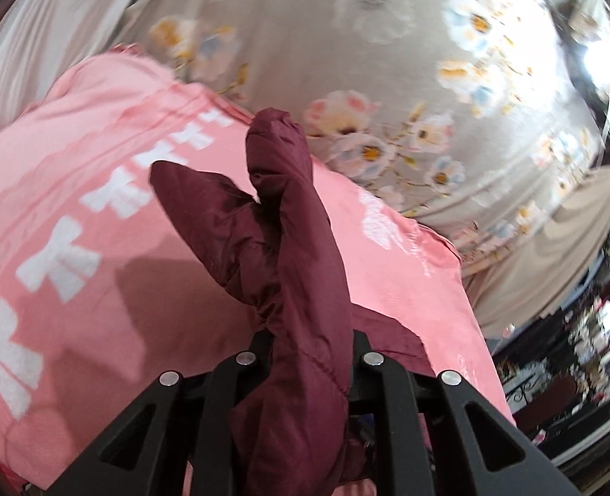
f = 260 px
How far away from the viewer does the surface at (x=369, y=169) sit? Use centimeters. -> 85.3 centimeters.
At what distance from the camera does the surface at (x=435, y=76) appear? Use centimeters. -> 54.6 centimeters.
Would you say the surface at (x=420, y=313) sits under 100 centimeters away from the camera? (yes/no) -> Yes.
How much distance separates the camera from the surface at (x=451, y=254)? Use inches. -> 38.4 inches.
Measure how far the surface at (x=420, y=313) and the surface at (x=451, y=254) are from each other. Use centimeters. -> 53.6 centimeters.
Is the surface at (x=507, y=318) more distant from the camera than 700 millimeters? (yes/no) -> Yes.
